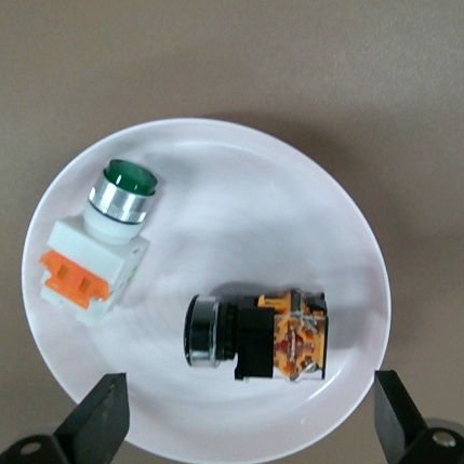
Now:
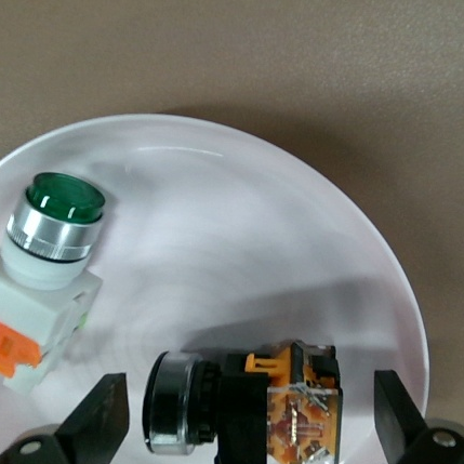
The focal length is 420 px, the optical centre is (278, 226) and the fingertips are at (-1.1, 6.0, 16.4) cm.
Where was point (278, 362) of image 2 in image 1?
[282, 301]
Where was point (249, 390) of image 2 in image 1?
[261, 317]
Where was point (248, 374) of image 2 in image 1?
[260, 308]
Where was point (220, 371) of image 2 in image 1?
[238, 309]
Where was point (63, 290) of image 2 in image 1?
[126, 245]
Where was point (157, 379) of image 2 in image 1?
[193, 311]
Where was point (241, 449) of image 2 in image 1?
[255, 361]
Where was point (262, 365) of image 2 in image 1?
[270, 302]
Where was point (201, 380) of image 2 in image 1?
[225, 314]
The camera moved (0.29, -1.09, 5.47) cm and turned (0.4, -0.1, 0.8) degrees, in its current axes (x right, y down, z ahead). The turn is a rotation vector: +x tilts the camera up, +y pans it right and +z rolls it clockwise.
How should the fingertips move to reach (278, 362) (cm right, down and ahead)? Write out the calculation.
Match in image 1: (282, 301)
Lens distortion: small
Corrected for the turn = (282, 301) rotated by (-0.4, 0.1, -0.8) degrees = (284, 304)
Parallax in y = 304 - 362 = -58 px
Pixels from centre = 304 - 226 = 78 px
Depth = (focal length * move down - pixels from centre * move ahead) / parallax = (420 * (-1.09) - 78 * 5.47) / (-58) = (-457.8 - 426.66) / (-58) = -884.46 / (-58) = 15.2 cm
Right of the camera = (x - centre x) * depth / focal length = (278 - 278) * 15.2 / 420 = 0.0 cm
Down from the camera = (y - centre y) * depth / focal length = (362 - 226) * 15.2 / 420 = 4.9 cm
From the fingertips = (right, down, depth) - fingertips = (0.0, 4.9, 15.2) - (-1.1, 6.0, 16.4) = (1.1, -1.1, -1.2) cm
Between the fingers? maybe
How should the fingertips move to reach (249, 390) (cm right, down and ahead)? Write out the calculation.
Match in image 1: (261, 317)
Lens distortion: small
Corrected for the turn = (261, 317) rotated by (-0.4, 0.1, -0.8) degrees = (263, 320)
Parallax in y = 320 - 390 = -70 px
Pixels from centre = 320 - 226 = 94 px
Depth = (focal length * move down - pixels from centre * move ahead) / parallax = (420 * (-1.09) - 94 * 5.47) / (-70) = (-457.8 - 514.18) / (-70) = -971.98 / (-70) = 13.9 cm
Right of the camera = (x - centre x) * depth / focal length = (249 - 278) * 13.9 / 420 = -1.0 cm
Down from the camera = (y - centre y) * depth / focal length = (390 - 226) * 13.9 / 420 = 5.4 cm
From the fingertips = (right, down, depth) - fingertips = (-1.0, 5.4, 13.9) - (-1.1, 6.0, 16.4) = (0.1, -0.6, -2.5) cm
Between the fingers? yes
